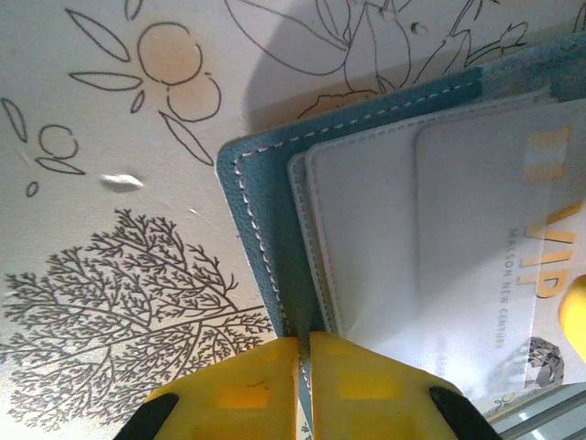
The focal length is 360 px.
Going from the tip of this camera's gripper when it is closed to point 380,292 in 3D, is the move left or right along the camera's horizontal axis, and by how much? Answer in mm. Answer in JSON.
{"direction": "right", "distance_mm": 19}

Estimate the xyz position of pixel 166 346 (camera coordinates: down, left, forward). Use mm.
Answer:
(29, 30, 83)

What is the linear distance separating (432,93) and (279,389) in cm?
6.6

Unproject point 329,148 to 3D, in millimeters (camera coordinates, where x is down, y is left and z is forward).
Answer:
(-14, -7, 71)

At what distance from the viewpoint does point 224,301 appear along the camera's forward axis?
0.273ft

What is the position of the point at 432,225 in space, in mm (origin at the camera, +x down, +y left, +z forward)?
(1, -32, 82)

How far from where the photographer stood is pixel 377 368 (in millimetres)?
71

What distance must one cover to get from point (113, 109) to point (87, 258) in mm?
30

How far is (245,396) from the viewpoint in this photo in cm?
6.9

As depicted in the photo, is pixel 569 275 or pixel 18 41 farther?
pixel 569 275

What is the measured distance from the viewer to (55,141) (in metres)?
0.06

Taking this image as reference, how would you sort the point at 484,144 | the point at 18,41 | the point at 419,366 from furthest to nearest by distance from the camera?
the point at 419,366 → the point at 484,144 → the point at 18,41

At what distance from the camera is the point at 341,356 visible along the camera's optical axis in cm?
7.6

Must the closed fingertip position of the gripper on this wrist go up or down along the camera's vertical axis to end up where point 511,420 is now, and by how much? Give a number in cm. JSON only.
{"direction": "down", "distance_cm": 4.8}

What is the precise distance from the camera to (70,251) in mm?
69

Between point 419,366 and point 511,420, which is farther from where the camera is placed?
point 511,420

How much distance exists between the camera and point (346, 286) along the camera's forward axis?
85mm

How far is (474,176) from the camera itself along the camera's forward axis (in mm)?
78

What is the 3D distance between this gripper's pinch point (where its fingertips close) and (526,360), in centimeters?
6.7

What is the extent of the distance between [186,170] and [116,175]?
0.041ft

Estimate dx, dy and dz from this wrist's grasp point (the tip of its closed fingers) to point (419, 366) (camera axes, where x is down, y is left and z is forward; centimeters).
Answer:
(0.7, -3.4, 0.8)

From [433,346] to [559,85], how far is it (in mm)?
72

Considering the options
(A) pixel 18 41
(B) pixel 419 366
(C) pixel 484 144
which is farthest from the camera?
(B) pixel 419 366

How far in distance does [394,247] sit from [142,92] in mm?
61

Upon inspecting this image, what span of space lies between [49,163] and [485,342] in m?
0.11

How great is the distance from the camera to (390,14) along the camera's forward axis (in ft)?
0.23

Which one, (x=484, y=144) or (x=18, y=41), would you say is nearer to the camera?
(x=18, y=41)
